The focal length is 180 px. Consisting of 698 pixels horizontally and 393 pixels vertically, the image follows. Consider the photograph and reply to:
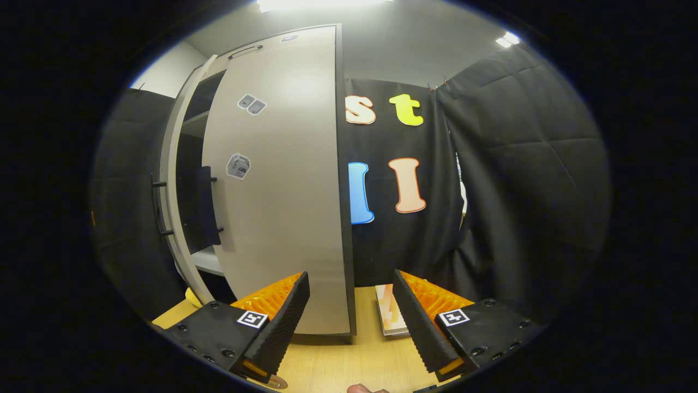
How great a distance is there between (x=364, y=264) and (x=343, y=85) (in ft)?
2.713

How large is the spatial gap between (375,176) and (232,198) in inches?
26.50

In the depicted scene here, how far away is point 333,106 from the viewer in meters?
0.261

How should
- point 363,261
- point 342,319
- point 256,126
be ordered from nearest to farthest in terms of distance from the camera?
point 256,126
point 342,319
point 363,261

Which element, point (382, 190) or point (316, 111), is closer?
point (316, 111)

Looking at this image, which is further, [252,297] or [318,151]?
[318,151]

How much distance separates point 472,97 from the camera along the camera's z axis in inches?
22.96

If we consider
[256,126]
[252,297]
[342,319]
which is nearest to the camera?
[252,297]

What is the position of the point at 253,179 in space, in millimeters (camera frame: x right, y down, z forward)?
(-163, -40, 259)

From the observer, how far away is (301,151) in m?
0.265

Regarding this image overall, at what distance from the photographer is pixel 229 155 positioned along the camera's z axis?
0.801 ft

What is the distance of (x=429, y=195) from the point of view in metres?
0.889

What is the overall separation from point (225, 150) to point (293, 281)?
0.905 feet

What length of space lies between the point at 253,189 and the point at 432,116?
44.16 inches

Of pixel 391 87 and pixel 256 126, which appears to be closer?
pixel 256 126

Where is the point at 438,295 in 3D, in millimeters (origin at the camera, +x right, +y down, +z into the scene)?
(59, 72, 91)

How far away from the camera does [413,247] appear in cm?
87.5

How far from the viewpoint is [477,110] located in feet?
1.891

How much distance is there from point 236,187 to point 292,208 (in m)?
0.111

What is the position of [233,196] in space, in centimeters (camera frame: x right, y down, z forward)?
(-20.6, -0.8, 25.8)

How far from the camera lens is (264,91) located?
0.234 meters

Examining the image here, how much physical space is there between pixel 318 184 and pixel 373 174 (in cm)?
58.3

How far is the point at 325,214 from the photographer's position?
0.938 ft
